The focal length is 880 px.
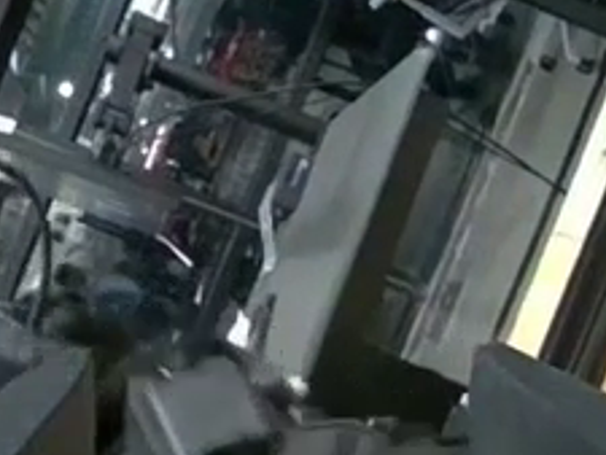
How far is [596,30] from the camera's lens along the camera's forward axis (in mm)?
2877

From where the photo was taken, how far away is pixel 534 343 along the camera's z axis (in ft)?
2.596

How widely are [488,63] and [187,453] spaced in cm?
365.6

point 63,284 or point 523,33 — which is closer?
point 63,284

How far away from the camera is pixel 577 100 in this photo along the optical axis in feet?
10.646

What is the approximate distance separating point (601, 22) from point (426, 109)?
203.4 centimetres

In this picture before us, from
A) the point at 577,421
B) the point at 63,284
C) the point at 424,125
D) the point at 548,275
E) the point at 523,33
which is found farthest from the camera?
the point at 523,33

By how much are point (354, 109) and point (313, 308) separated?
379mm

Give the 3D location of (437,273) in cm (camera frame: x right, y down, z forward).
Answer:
(53.5, 18.6, 364.1)

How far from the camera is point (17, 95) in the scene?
11.989 ft

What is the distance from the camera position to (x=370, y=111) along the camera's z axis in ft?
4.014

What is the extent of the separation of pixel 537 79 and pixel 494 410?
3.740 meters

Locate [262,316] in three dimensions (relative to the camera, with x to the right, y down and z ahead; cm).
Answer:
(-6.6, 13.7, 135.6)

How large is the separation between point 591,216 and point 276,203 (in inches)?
32.36

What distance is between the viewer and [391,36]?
3.809 m

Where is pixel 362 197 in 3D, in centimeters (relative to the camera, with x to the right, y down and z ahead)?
(6.9, -3.6, 108.1)

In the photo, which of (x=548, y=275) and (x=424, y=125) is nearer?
(x=548, y=275)

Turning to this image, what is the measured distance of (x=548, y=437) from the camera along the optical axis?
88 mm

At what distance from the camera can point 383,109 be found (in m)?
1.153

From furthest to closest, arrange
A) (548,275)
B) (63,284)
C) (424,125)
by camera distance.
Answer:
1. (424,125)
2. (548,275)
3. (63,284)

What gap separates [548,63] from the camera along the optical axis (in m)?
3.587
